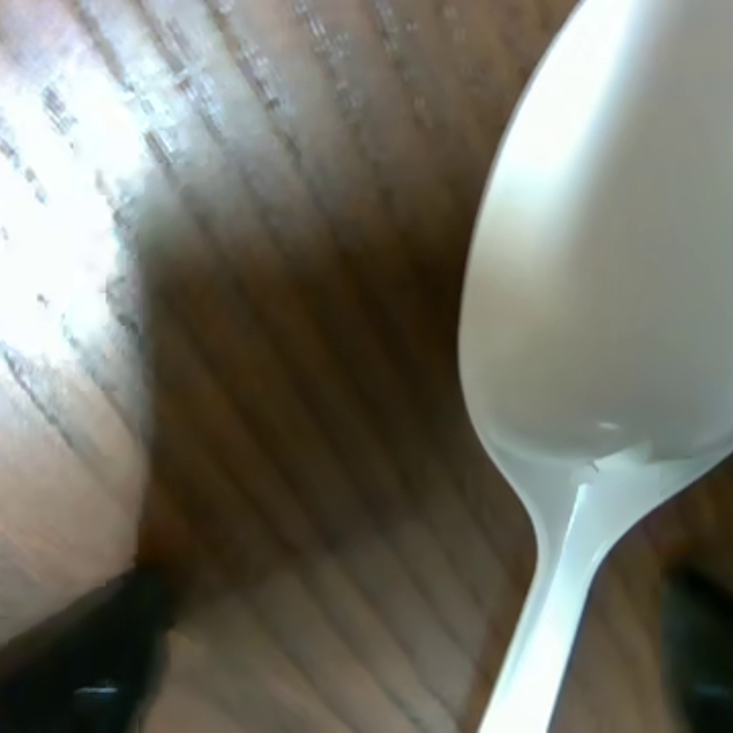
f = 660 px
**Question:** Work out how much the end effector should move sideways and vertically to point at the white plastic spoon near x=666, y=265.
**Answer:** right 2.8 cm, up 5.2 cm

